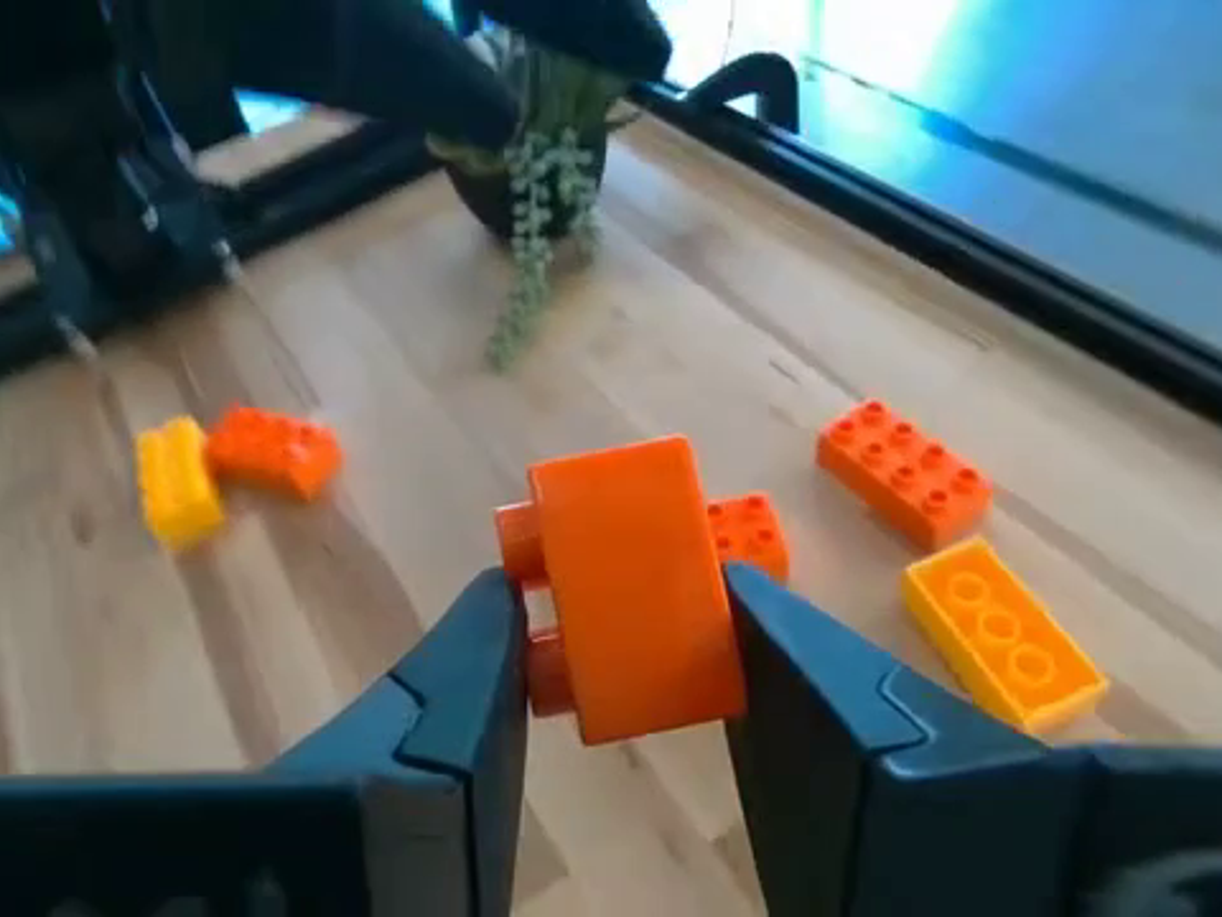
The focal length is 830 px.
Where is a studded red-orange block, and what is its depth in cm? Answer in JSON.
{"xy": [632, 592], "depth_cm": 9.2}
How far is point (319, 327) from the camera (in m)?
0.498
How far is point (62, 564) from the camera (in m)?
0.410
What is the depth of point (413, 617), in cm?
35.4
